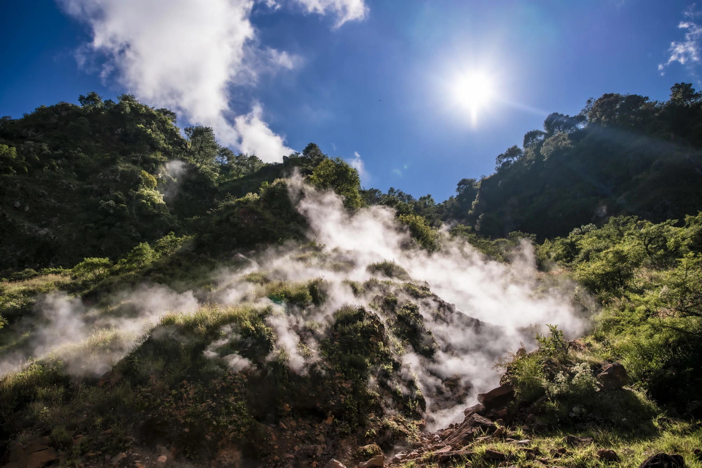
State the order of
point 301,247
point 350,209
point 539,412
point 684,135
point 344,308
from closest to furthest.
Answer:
point 539,412 < point 344,308 < point 301,247 < point 350,209 < point 684,135

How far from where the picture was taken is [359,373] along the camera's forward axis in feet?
24.6

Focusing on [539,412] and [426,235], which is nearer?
[539,412]

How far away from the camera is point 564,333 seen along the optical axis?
10914mm

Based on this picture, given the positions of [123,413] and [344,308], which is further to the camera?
[344,308]

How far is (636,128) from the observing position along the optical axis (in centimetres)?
5600

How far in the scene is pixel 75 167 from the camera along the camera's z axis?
30.6 meters

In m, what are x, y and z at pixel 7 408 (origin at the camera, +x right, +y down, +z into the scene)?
(-5.84, 2.97, 4.82)

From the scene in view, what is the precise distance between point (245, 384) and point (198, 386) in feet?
2.97

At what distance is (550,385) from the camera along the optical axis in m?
5.92

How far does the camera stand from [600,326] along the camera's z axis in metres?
9.16

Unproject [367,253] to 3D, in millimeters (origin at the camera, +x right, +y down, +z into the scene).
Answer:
(993, 1185, 17250)

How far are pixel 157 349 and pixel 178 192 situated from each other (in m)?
37.4

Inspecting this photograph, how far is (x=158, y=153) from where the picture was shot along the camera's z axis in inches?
1535

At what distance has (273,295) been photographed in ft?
30.1

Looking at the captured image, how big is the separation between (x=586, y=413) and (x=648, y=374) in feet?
5.93

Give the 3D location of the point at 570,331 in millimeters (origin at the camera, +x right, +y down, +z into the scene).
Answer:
(8467, 3737, 10922)

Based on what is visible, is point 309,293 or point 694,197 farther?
point 694,197

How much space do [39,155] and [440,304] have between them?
1591 inches

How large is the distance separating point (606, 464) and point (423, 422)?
411cm

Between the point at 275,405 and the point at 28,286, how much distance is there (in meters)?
15.4

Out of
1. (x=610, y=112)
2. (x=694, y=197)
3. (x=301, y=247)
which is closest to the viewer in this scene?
(x=301, y=247)

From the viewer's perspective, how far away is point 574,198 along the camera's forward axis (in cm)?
5869
